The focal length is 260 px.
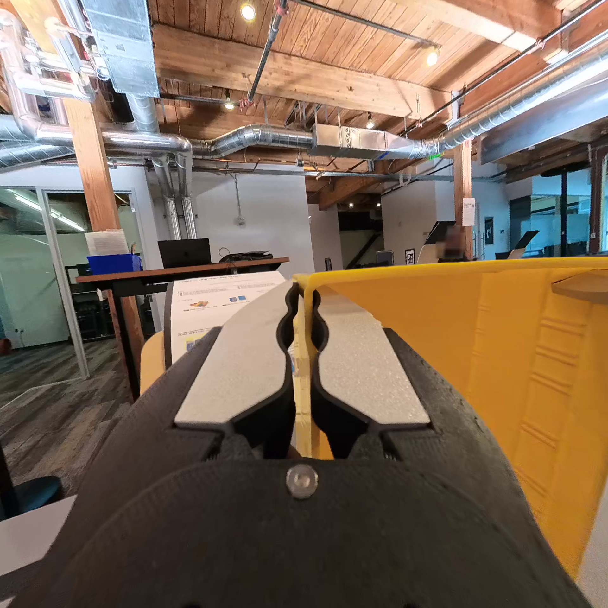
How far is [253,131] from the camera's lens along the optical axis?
118.72 inches

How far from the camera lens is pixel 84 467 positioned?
163.7 centimetres

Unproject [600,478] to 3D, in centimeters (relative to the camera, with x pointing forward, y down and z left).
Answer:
(16.7, 11.4, -19.4)

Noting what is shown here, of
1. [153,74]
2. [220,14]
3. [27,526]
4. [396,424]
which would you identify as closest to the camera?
[396,424]

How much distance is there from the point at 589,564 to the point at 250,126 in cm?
376.7

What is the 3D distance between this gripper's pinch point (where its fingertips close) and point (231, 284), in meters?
0.543

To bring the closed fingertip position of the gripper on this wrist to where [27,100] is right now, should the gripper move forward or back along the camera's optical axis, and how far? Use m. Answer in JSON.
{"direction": "forward", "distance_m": 1.991}

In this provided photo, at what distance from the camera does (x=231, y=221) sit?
4530 mm

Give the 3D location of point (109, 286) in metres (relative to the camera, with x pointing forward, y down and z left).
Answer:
(1.487, -0.102, 1.132)

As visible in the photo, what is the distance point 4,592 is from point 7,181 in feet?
14.064

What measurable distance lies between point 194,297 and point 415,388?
0.580 metres

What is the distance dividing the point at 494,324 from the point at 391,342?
0.628 ft

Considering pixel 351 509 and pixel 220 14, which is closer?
pixel 351 509

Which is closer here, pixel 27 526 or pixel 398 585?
pixel 398 585

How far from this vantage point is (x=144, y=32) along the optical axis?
5.066 ft

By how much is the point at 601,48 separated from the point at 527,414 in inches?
163.02

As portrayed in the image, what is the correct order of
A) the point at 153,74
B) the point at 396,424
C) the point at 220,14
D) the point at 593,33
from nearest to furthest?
the point at 396,424 < the point at 153,74 < the point at 220,14 < the point at 593,33

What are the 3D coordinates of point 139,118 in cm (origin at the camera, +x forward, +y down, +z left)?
(239.4, -174.3, 154.4)

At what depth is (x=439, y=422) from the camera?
0.063 meters

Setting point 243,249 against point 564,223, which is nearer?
point 564,223

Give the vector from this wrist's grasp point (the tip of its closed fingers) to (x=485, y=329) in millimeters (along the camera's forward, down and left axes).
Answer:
(85, 33, -162)

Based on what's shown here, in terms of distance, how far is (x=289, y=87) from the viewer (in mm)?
2858

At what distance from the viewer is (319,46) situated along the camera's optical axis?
2784 millimetres

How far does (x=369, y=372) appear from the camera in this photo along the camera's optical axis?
3.00 inches

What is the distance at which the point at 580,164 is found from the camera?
2931 millimetres

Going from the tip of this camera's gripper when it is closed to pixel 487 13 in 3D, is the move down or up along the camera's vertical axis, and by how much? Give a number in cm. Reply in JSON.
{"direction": "up", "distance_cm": 254.9}

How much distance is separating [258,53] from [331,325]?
373.2 cm
